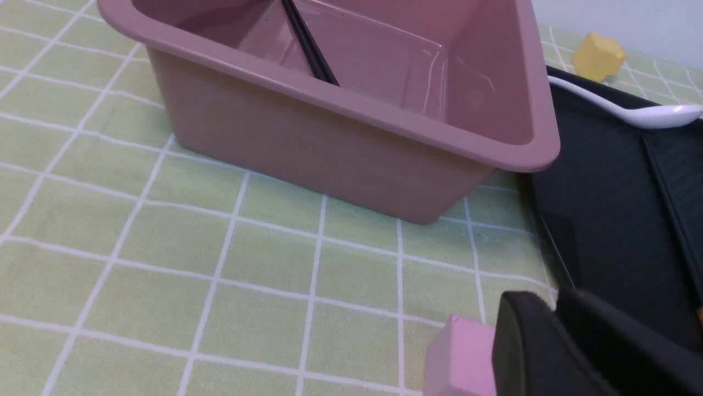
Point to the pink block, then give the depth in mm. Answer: column 462, row 356, 211 mm
